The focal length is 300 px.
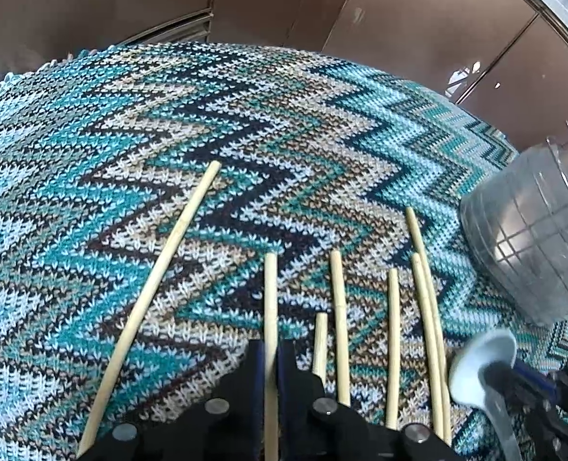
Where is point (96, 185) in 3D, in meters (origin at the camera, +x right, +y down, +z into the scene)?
(-0.093, -0.025, 0.128)

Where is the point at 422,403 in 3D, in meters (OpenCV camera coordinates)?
(0.075, 0.088, 0.126)

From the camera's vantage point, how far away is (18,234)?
10.5 cm

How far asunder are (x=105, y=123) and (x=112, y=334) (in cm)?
11.9

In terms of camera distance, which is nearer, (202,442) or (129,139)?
(202,442)

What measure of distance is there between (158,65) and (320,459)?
23.2 centimetres

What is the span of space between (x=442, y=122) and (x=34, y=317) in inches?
13.13

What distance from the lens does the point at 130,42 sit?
0.247 meters

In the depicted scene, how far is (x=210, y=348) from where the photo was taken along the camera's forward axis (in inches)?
4.41

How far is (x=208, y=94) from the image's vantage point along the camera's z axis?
0.172m

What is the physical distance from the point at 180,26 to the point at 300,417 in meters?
0.411

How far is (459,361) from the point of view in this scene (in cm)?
13.5

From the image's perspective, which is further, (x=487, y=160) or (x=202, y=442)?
(x=487, y=160)

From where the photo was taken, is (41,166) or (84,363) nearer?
(84,363)

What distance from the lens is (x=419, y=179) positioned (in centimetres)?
20.0

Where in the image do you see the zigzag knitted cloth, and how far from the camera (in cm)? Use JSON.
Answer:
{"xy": [129, 175], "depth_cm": 13.5}

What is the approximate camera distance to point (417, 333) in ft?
0.469

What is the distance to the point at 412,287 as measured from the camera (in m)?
0.155
